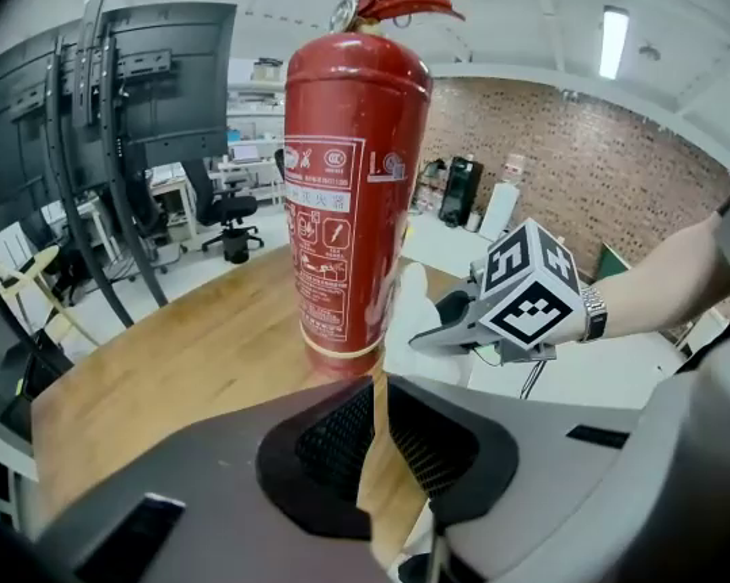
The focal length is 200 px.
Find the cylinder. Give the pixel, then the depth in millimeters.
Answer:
(412,310), 244 millimeters

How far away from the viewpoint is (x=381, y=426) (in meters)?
0.266

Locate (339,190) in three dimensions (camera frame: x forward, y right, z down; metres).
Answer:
(0.136, -0.019, -0.072)

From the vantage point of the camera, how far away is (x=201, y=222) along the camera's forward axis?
4.976 feet

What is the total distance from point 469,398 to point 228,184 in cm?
252.1

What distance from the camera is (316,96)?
0.098 metres

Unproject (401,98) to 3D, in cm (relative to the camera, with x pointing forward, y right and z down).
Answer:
(10.1, 2.3, -12.9)

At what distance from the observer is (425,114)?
0.125 metres

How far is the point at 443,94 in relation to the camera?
2350 millimetres

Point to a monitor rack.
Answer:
(107, 131)

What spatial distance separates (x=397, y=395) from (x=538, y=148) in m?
3.532

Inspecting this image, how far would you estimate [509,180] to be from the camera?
2.224 meters

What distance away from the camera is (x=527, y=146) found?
1.935m

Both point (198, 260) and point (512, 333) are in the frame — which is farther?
point (198, 260)

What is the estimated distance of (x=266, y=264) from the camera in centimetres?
52.4

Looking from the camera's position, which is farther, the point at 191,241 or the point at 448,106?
the point at 448,106

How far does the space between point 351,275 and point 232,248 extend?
1854 mm

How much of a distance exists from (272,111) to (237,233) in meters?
2.112

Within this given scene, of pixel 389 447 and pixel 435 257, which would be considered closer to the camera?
pixel 389 447
